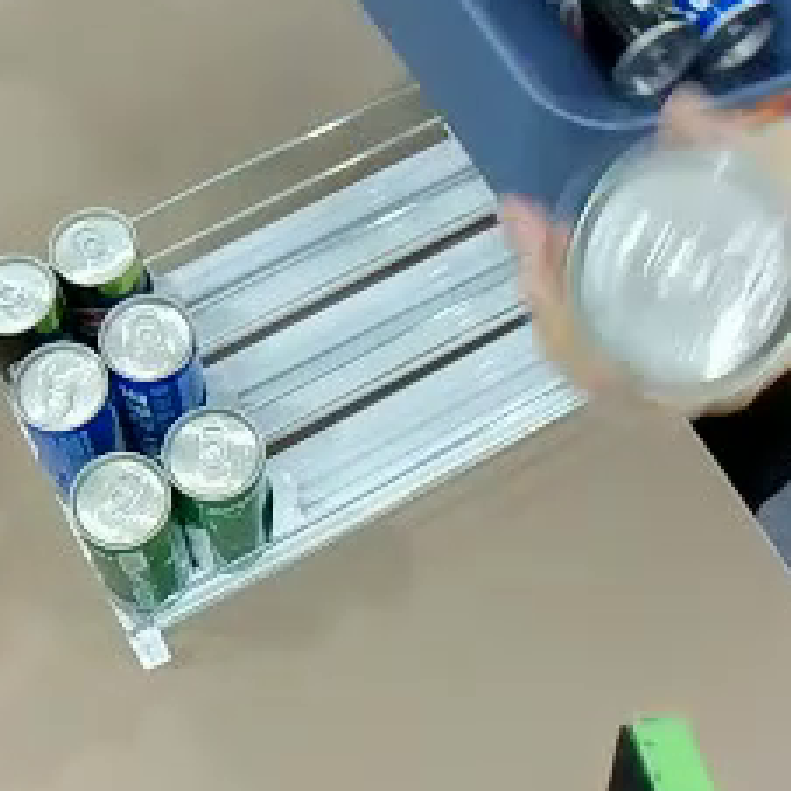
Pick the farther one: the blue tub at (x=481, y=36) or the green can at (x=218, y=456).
The green can.
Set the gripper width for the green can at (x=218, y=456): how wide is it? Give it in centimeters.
About 4.6 cm.
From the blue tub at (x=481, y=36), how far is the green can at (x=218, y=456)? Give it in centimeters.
About 24.5 cm.
